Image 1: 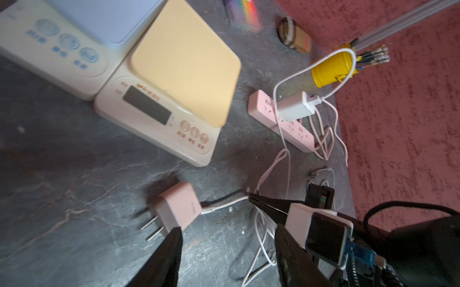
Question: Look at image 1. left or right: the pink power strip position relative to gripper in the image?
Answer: Right

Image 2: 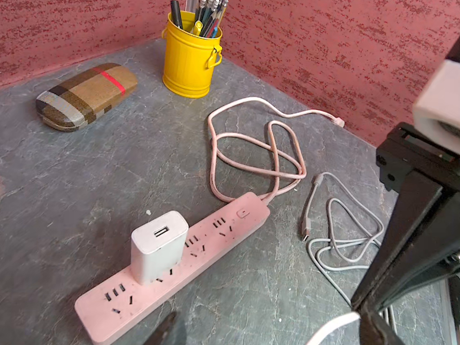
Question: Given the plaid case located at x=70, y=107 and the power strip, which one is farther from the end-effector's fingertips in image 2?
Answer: The plaid case

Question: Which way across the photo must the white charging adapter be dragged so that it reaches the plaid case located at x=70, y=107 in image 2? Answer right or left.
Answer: Left

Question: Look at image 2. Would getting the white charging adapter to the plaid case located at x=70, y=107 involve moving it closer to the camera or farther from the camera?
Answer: Farther

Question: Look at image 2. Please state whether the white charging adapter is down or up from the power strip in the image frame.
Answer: Up

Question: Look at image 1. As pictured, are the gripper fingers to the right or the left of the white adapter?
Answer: Left

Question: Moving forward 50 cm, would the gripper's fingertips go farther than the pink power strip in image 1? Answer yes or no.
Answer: Yes

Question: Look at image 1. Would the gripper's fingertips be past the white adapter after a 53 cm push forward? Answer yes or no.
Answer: Yes

